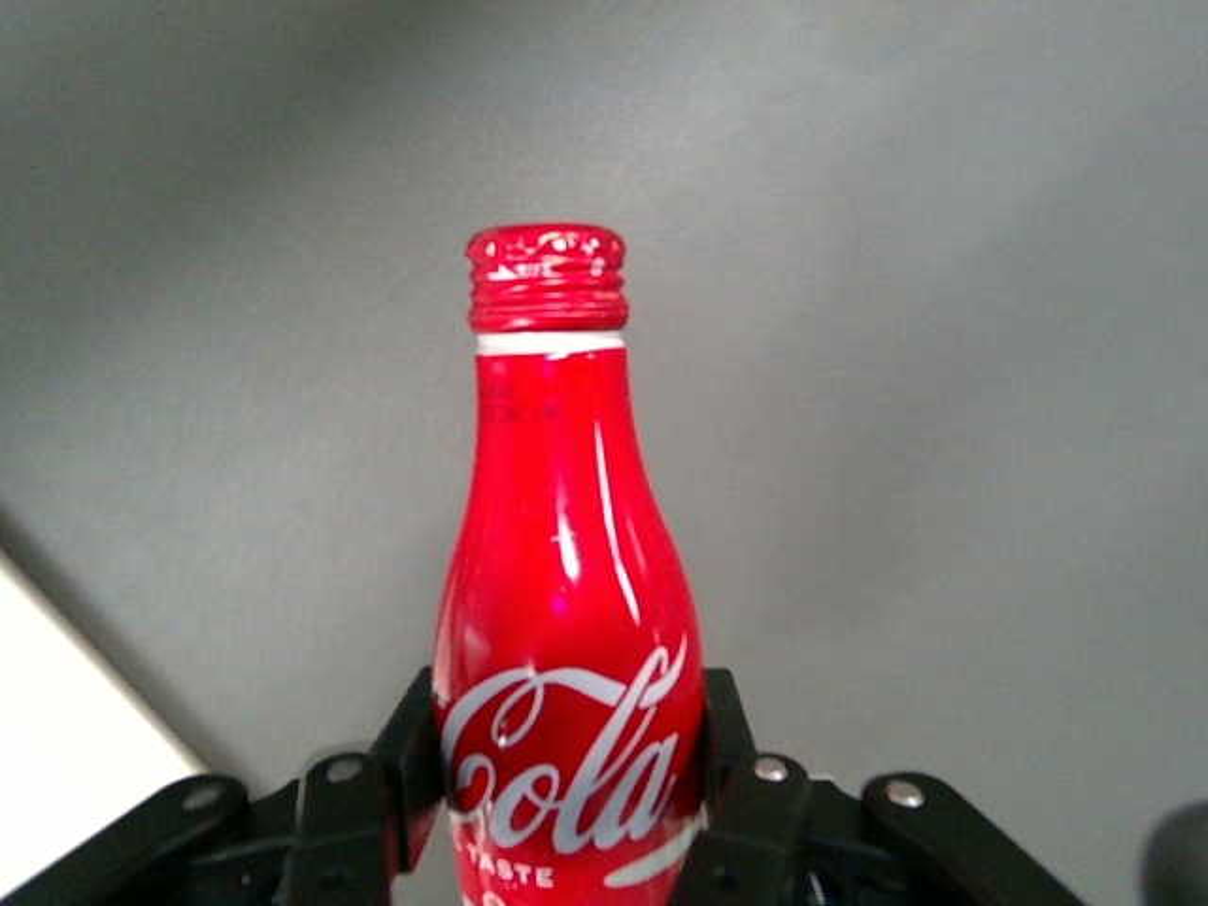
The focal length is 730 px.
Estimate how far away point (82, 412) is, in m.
0.310
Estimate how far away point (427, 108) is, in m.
0.303
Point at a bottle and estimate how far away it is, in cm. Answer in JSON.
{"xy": [569, 680], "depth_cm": 11.2}
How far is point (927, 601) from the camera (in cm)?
34.6
